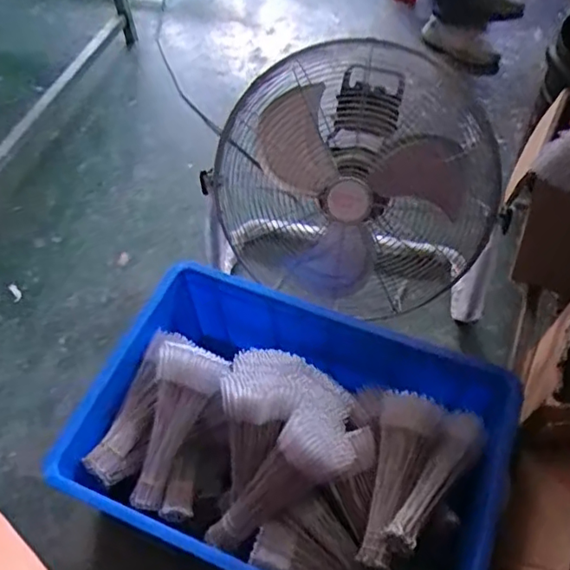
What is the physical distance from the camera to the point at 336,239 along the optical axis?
38.45 inches

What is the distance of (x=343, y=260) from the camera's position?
98.8cm

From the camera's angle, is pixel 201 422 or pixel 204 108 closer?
pixel 201 422

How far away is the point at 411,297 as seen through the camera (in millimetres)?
1194

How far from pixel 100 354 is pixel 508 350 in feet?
2.51

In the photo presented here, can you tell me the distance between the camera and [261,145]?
89.3cm

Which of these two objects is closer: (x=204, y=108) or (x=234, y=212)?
(x=234, y=212)

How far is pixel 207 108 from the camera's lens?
1.47m

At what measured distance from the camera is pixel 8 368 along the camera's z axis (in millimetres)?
1120

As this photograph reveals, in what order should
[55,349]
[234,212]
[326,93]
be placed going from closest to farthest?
[326,93], [234,212], [55,349]

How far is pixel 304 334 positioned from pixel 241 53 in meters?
0.81

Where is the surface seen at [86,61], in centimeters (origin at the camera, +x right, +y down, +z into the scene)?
(-44.7, -50.4, 128.2)

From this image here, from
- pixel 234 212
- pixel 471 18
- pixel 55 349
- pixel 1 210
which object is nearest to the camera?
pixel 234 212

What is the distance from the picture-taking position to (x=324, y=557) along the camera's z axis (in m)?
0.77

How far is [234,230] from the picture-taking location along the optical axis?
1.06m

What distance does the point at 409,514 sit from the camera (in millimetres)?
744

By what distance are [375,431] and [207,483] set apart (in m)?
0.26

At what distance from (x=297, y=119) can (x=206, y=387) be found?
0.44 meters

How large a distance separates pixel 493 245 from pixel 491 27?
2.485ft

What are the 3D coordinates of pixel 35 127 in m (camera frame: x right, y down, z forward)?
(-0.549, -0.346, 1.255)

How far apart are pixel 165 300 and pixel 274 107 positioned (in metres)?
0.35

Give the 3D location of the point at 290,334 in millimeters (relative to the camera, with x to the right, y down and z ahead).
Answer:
(10, 87, 1001)

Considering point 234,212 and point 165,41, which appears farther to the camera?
point 165,41
